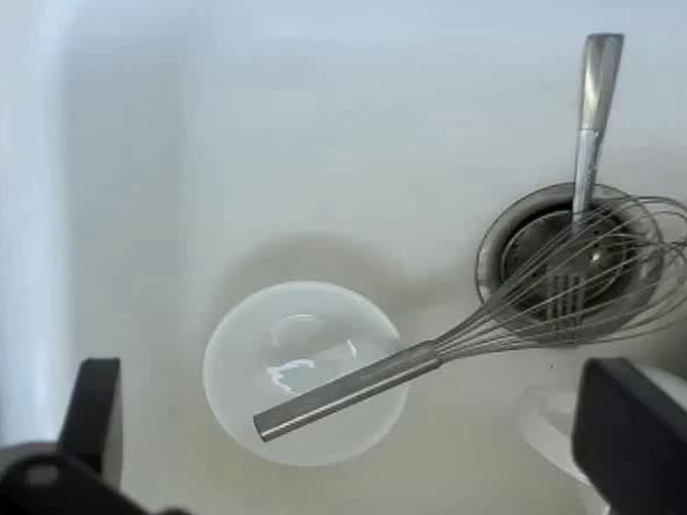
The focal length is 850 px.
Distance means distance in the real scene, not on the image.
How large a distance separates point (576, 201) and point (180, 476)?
12.60 inches

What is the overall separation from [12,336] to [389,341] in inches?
10.27

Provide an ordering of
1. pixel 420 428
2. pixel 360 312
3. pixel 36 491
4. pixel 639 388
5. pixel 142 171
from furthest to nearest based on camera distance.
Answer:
1. pixel 420 428
2. pixel 360 312
3. pixel 142 171
4. pixel 639 388
5. pixel 36 491

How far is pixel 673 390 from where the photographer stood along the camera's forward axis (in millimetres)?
521

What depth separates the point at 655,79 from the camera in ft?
1.736

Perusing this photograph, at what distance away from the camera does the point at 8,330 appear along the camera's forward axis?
1.256 ft

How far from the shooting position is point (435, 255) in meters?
0.568

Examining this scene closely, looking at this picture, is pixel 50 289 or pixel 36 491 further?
pixel 50 289

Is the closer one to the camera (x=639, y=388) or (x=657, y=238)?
(x=639, y=388)

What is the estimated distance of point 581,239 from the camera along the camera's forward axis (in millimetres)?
567

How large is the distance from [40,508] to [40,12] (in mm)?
279

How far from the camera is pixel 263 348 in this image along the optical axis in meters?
0.576

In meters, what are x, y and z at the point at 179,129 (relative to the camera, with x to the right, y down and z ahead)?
(-0.104, -0.081, 0.532)

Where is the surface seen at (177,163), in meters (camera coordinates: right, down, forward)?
(-0.108, -0.061, 0.542)

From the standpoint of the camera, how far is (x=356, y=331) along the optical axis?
572 mm

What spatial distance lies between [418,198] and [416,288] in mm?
62

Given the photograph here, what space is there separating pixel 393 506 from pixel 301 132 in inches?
11.29

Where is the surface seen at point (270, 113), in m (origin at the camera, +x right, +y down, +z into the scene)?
(-0.046, -0.090, 0.533)

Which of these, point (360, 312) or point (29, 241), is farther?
point (360, 312)

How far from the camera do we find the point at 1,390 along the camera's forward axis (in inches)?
15.52

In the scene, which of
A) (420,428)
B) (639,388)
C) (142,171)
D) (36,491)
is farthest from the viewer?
(420,428)

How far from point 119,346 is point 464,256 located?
0.230 m

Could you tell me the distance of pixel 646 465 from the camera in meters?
0.145
